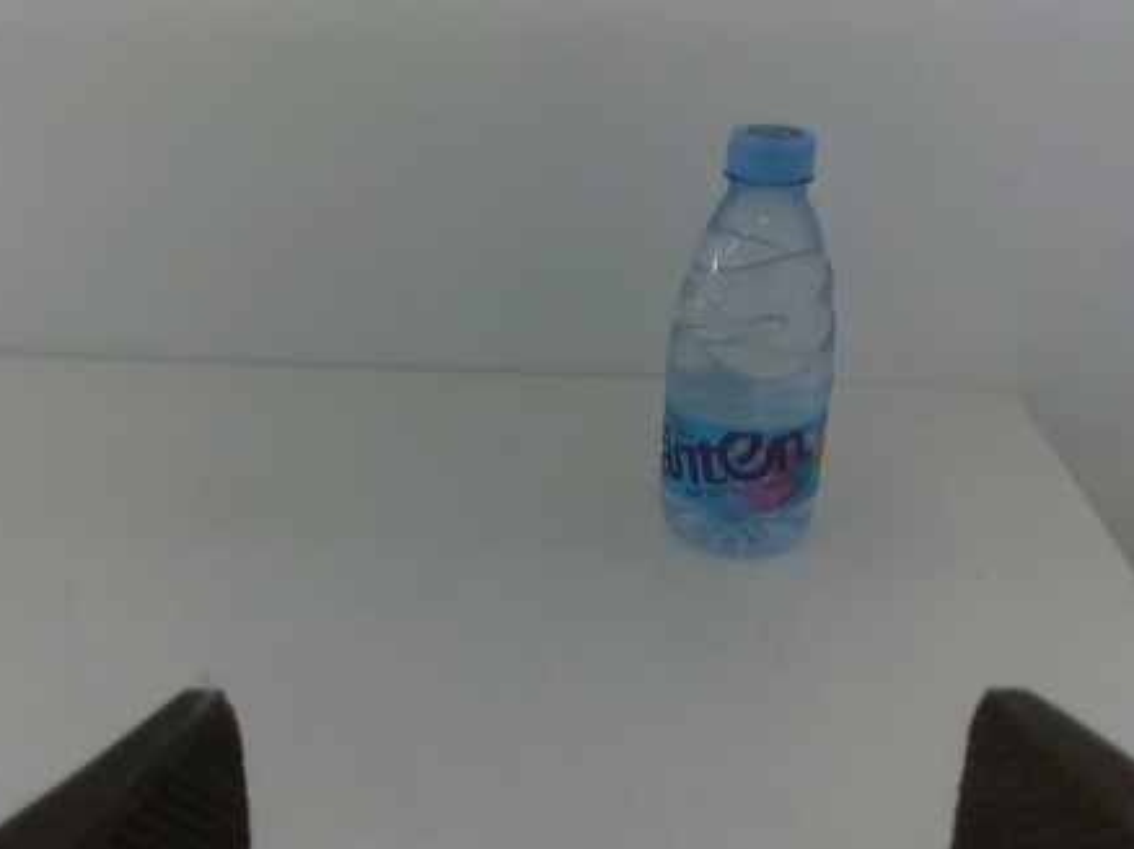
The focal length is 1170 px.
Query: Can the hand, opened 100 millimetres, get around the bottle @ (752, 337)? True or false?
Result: true
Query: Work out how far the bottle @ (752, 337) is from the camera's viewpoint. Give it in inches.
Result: 17
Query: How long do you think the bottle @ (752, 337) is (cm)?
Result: 17
